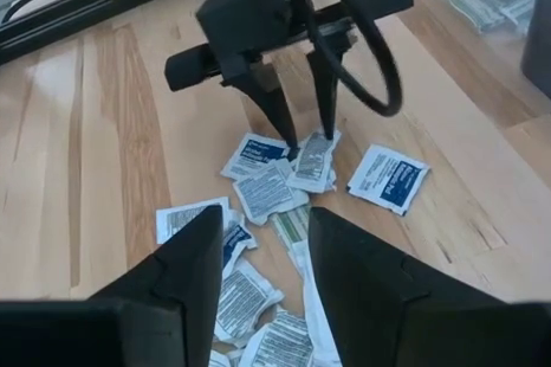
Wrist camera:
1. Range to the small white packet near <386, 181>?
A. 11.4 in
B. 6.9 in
A. 11.4 in
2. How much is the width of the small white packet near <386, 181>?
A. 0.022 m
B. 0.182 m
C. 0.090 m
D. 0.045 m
D. 0.045 m
